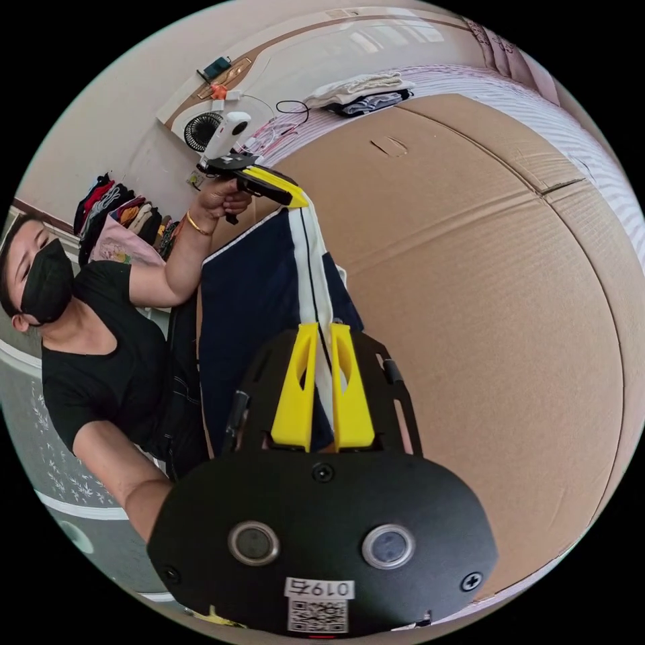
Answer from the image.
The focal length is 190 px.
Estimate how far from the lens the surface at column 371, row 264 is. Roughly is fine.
0.45 m
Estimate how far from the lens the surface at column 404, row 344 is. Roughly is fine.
0.38 m
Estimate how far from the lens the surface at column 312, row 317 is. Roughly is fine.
0.45 m
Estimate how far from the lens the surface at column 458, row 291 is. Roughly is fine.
0.34 m
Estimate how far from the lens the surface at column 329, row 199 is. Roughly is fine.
0.56 m
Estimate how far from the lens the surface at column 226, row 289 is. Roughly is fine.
0.66 m
